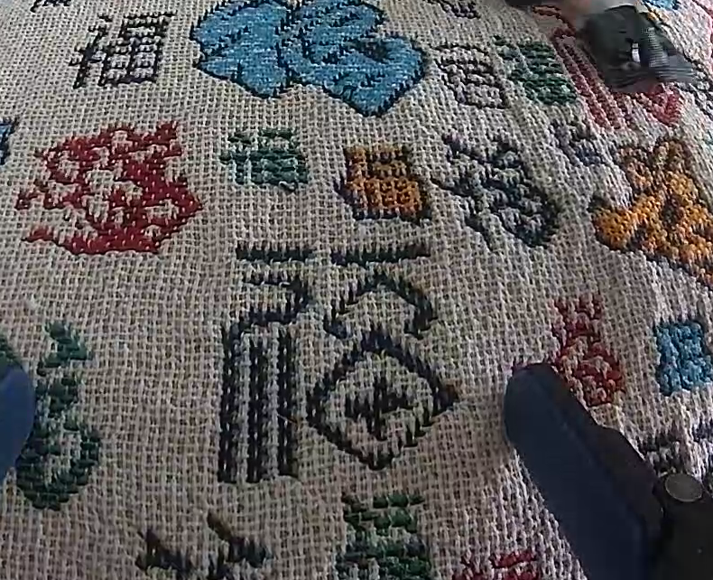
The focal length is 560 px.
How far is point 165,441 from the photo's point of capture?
0.351 ft

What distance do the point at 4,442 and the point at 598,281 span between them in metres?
0.14

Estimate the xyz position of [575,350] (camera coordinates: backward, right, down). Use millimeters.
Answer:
(-129, 54, 16)

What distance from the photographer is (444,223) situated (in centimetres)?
13.8

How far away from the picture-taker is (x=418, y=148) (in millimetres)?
149

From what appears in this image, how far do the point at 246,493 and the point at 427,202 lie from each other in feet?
0.27

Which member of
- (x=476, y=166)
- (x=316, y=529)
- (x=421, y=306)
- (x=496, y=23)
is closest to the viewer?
(x=316, y=529)

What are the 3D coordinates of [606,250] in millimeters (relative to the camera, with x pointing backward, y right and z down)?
(-141, 69, -8)

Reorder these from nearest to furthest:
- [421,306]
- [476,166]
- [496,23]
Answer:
[421,306], [476,166], [496,23]

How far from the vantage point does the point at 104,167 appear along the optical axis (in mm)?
134

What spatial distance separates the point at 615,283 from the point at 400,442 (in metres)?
0.07

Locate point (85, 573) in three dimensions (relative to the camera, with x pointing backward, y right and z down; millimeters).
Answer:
(-92, -51, 59)

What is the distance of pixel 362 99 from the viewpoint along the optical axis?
15.5 centimetres

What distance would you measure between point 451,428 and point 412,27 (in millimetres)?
130

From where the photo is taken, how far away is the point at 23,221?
0.403 ft

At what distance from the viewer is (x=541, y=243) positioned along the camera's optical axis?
0.14 m

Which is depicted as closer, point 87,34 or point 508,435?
point 508,435

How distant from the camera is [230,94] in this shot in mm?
150

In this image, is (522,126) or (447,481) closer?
(447,481)

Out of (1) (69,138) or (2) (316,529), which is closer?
(2) (316,529)

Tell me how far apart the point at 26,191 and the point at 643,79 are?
20.6 centimetres

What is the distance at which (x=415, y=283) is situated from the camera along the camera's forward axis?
131mm

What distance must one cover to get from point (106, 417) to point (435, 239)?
8.7 centimetres
